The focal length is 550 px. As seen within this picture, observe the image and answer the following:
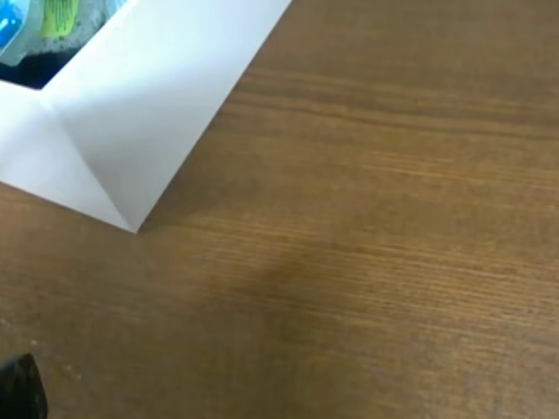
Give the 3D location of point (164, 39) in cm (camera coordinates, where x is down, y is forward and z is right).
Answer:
(-7.0, 22.2, -4.7)

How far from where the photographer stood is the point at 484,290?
0.720ft

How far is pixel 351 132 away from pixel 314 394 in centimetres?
12.8

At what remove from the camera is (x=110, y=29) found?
192 mm

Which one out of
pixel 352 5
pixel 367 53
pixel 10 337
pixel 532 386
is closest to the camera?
pixel 532 386

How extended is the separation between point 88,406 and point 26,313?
53 millimetres

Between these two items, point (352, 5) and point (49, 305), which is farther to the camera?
point (352, 5)

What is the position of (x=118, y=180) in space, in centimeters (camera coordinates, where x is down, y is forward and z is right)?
(-1.2, 22.9, -6.6)

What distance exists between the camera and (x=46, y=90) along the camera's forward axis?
0.585 ft

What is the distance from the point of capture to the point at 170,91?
0.790ft

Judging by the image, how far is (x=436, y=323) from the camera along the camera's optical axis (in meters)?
0.215

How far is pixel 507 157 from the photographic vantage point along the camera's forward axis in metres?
0.252

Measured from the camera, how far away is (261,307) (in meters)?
0.228

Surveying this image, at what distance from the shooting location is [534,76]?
0.276 metres

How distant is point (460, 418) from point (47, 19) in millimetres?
255

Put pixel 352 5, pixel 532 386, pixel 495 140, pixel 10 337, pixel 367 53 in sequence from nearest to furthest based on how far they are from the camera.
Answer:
1. pixel 532 386
2. pixel 10 337
3. pixel 495 140
4. pixel 367 53
5. pixel 352 5

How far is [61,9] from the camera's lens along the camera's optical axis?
0.272m

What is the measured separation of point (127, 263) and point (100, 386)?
0.053 metres

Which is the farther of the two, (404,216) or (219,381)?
(404,216)

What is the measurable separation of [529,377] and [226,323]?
0.118 m

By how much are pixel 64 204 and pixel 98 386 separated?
0.299 feet

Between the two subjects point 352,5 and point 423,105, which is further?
point 352,5

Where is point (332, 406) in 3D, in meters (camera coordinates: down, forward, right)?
(0.072, 0.204, 0.020)
